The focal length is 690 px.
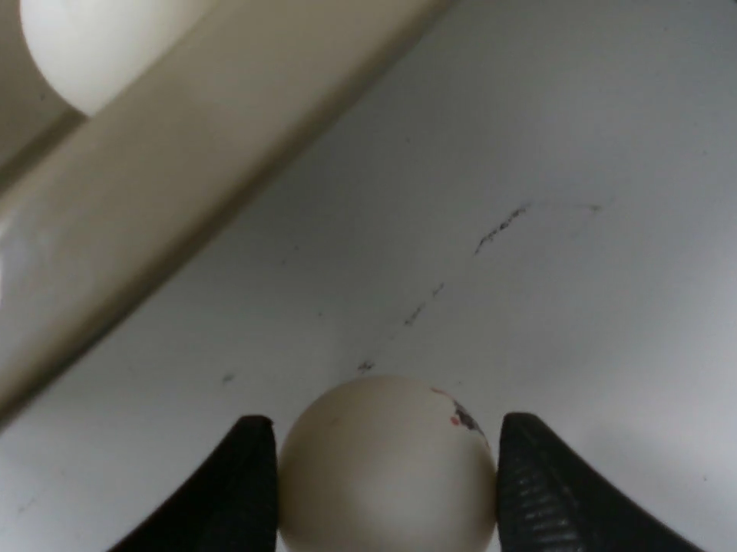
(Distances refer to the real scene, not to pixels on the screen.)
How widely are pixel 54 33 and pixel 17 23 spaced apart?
46mm

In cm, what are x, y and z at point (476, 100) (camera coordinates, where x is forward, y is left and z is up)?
(15.8, -2.4, 4.0)

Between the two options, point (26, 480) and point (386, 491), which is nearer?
point (386, 491)

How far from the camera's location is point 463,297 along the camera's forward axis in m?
0.15

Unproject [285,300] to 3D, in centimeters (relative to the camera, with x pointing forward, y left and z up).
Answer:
(15.1, 1.8, -0.5)

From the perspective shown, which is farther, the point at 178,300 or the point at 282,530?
the point at 178,300

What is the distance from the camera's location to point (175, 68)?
0.06m

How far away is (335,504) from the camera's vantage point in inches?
4.32

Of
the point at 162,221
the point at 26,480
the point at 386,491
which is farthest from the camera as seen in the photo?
the point at 26,480

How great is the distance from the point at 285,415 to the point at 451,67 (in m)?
0.09

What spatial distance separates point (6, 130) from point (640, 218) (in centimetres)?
14.0

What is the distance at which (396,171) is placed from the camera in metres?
0.15

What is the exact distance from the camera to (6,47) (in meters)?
0.16

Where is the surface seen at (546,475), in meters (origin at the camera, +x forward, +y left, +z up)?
(0.093, -0.024, -0.027)

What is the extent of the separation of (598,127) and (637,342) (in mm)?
48

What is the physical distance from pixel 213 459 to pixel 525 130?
0.10 metres

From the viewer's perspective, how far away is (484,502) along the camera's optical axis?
11.5 centimetres

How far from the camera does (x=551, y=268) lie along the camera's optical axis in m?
0.15

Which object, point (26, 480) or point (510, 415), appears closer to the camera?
point (510, 415)

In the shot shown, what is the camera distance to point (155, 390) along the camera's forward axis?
0.485ft

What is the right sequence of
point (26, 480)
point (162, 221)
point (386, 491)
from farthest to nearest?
point (26, 480), point (386, 491), point (162, 221)

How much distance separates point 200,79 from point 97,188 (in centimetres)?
1.3

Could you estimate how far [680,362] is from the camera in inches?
5.87
